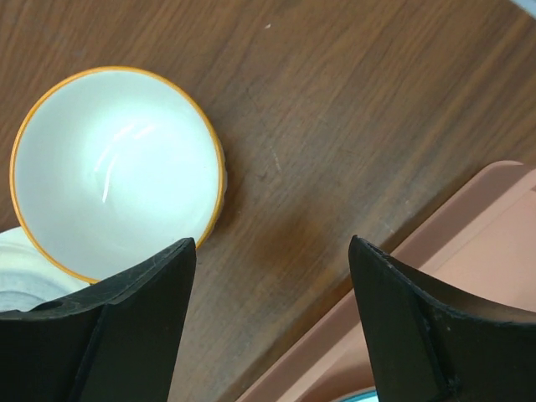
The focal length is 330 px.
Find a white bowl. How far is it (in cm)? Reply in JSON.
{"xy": [118, 171], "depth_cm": 20.2}
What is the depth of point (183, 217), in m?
0.205
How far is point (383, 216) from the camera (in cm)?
20.9
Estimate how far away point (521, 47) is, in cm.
20.1
